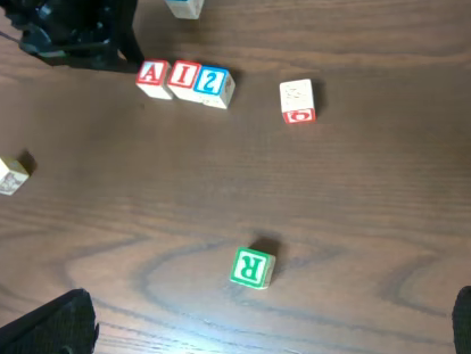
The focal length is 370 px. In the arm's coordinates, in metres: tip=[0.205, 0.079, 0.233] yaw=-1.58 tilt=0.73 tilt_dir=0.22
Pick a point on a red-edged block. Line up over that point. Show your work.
Red-edged block: at (187, 70)
Where the gripper would land: (324, 296)
Gap right in the picture ~ -0.129 m
Gap up in the picture ~ 0.219 m
Picture right, in the arm's axes = (cos(yaw), sin(yaw)) = (cos(-1.58), sin(-1.58)) = (-0.009, -1.000)
Picture up, in the arm's axes = (-sin(yaw), cos(yaw)) = (1.000, -0.009)
Move = gap right * picture right + gap up * picture up = -0.129 * (-0.009, -1.000) + 0.219 * (1.000, -0.009) = (0.220, 0.127) m
Goal = tip + move = (0.205, 0.079) + (0.220, 0.127) = (0.425, 0.206) m
Distance to move = sqrt(0.220**2 + 0.127**2) = 0.254 m
Lined up before the move (within 0.02 m)? 0.254 >= 0.02, so no
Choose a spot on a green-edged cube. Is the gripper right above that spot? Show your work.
Green-edged cube: at (253, 268)
Where the gripper would land: (324, 296)
Gap right in the picture ~ -0.057 m
Gap up in the picture ~ 0.022 m
Picture right, in the arm's axes = (cos(yaw), sin(yaw)) = (cos(-1.58), sin(-1.58)) = (-0.009, -1.000)
Picture up, in the arm's axes = (-sin(yaw), cos(yaw)) = (1.000, -0.009)
Move = gap right * picture right + gap up * picture up = -0.057 * (-0.009, -1.000) + 0.022 * (1.000, -0.009) = (0.023, 0.057) m
Goal = tip + move = (0.205, 0.079) + (0.023, 0.057) = (0.228, 0.136) m
Distance to move = sqrt(0.023**2 + 0.057**2) = 0.061 m
Lined up (within 0.02 m)? 0.061 >= 0.02, so no
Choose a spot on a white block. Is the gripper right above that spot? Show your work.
White block: at (2, 175)
Where the gripper would land: (324, 296)
Gap right in the picture ~ -0.332 m
Gap up in the picture ~ 0.118 m
Picture right, in the arm's axes = (cos(yaw), sin(yaw)) = (cos(-1.58), sin(-1.58)) = (-0.009, -1.000)
Picture up, in the arm's axes = (-sin(yaw), cos(yaw)) = (1.000, -0.009)
Move = gap right * picture right + gap up * picture up = -0.332 * (-0.009, -1.000) + 0.118 * (1.000, -0.009) = (0.121, 0.331) m
Goal = tip + move = (0.205, 0.079) + (0.121, 0.331) = (0.326, 0.410) m
Distance to move = sqrt(0.121**2 + 0.331**2) = 0.352 m
Lined up (within 0.02 m)? 0.352 >= 0.02, so no
